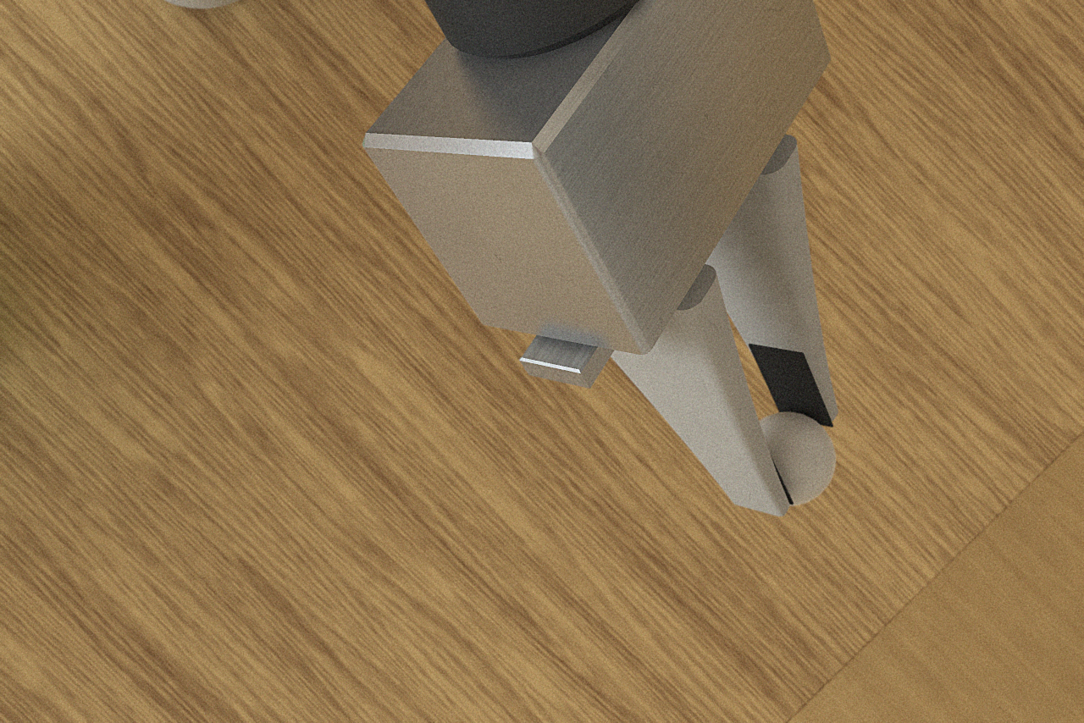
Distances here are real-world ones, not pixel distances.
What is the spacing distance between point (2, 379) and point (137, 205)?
12.3cm

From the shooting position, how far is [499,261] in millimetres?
237

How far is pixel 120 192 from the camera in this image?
66.4cm

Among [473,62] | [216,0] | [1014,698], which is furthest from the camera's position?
[1014,698]

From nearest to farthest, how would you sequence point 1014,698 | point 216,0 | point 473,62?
point 473,62 < point 216,0 < point 1014,698

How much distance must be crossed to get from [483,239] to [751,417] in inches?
3.69

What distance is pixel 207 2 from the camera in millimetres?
649

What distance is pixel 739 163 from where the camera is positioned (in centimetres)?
25.0

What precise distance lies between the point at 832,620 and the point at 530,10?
529 mm

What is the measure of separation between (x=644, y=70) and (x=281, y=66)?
48.5cm

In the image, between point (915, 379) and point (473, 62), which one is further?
point (915, 379)

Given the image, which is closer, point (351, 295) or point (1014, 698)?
point (351, 295)

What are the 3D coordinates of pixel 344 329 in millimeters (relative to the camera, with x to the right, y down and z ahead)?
(-110, -18, 665)

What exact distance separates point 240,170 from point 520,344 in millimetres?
183

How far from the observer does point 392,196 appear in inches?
26.14

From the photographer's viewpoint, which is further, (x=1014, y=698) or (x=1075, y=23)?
(x=1014, y=698)

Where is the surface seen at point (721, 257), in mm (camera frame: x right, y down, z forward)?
(46, -26, 303)

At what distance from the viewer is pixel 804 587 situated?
66.8cm

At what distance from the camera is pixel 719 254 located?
30.2 cm

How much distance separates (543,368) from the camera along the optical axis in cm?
25.1

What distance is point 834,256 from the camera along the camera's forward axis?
0.664 meters

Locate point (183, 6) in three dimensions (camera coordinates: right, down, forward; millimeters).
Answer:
(-197, -195, 658)

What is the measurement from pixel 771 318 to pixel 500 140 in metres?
0.128
